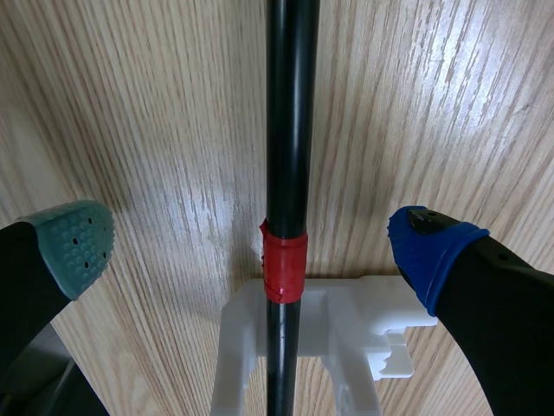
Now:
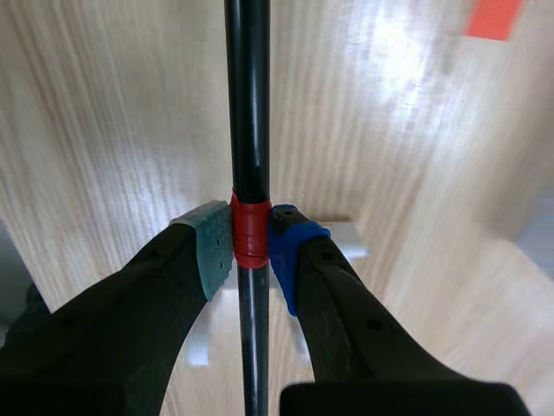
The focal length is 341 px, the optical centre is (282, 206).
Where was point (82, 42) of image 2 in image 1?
[92, 70]
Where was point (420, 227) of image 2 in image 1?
hidden
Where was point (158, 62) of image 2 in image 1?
[182, 91]
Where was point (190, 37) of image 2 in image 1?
[221, 60]
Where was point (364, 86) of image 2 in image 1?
[444, 116]
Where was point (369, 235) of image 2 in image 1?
hidden
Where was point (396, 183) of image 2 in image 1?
hidden
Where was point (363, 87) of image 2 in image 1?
[443, 118]
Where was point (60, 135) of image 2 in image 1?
[71, 176]
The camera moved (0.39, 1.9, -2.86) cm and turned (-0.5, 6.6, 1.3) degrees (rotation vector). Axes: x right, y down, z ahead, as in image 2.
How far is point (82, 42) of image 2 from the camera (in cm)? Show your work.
In image 1: (92, 70)
Lens distortion: small
Corrected for the turn = (92, 70) rotated by (0.5, -6.6, -1.3) degrees = (32, 61)
Parallax in x = 32 - 82 = -50 px
Pixels from centre = 32 - 282 = -250 px
Depth = (focal length · move right - pixels from centre · move ahead) / parallax = (341 · 0.39 - (-250) · (-2.86)) / (-50) = (132.99 - 715) / (-50) = -582.01 / (-50) = 11.6 cm
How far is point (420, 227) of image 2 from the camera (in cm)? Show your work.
In image 1: hidden, so can't triangulate
Depth by eye ≈ 19.0 cm
